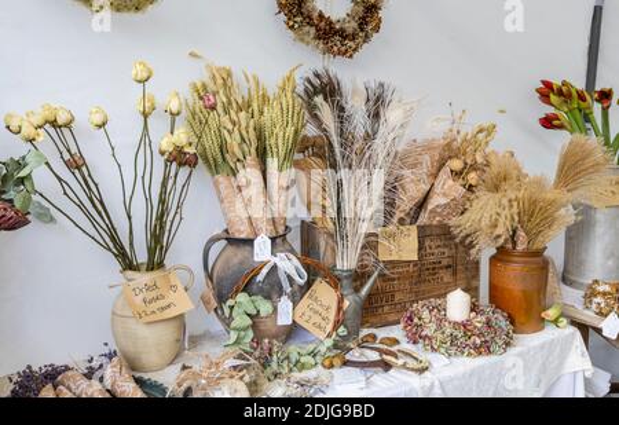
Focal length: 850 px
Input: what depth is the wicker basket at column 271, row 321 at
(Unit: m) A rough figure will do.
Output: 2.17m
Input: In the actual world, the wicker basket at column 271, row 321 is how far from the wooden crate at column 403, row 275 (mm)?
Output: 426mm
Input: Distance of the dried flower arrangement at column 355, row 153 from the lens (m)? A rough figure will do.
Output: 2.26m
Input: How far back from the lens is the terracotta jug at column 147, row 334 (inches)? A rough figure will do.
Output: 82in
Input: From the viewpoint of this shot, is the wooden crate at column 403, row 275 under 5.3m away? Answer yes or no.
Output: yes
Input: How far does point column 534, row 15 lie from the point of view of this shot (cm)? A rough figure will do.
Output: 304cm
